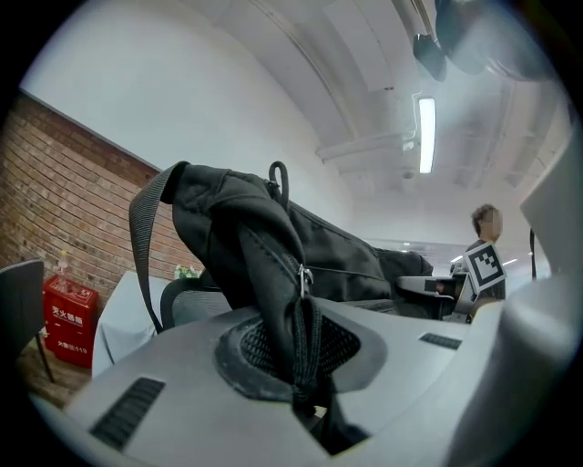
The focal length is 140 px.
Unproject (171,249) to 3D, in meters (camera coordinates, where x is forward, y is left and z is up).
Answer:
(0.767, 0.801, -0.123)

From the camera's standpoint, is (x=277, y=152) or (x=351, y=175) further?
(x=351, y=175)

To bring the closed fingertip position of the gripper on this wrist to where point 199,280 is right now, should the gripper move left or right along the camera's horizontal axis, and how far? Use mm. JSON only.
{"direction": "left", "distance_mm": 262}

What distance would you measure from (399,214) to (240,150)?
9.724 feet

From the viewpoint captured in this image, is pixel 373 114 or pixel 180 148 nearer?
pixel 180 148

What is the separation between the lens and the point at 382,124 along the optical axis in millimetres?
1294

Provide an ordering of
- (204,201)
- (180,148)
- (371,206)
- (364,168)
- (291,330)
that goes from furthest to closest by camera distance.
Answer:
(371,206) → (364,168) → (180,148) → (204,201) → (291,330)

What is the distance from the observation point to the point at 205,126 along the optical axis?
0.724 metres

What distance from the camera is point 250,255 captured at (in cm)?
9.6

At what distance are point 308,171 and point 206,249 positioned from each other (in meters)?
1.732

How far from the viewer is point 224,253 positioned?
106mm

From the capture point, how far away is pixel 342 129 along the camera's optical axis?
1.537m

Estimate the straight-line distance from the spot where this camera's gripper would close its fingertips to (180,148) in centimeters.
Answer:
103.9

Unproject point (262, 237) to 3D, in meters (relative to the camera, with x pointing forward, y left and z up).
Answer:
(0.098, 0.019, -0.004)

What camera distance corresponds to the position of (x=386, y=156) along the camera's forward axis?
158.2cm

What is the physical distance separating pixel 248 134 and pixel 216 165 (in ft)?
1.342

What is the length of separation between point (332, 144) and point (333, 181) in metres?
0.600

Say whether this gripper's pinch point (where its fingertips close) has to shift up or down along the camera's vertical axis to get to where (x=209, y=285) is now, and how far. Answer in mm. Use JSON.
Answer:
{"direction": "down", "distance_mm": 100}

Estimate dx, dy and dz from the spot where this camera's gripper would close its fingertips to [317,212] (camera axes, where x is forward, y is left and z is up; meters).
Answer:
(1.739, -0.376, 0.319)

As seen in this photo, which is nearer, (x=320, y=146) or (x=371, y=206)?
(x=320, y=146)

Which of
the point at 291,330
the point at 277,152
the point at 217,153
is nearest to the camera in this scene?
the point at 291,330

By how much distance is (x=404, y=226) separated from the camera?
88.98 inches

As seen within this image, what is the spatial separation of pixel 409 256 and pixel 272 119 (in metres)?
1.535

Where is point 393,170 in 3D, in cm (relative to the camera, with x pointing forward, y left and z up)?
(171.4, -160.7, 94.4)

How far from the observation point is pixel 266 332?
0.074 meters

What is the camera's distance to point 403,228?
7.444 feet

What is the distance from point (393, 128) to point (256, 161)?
1.749 metres
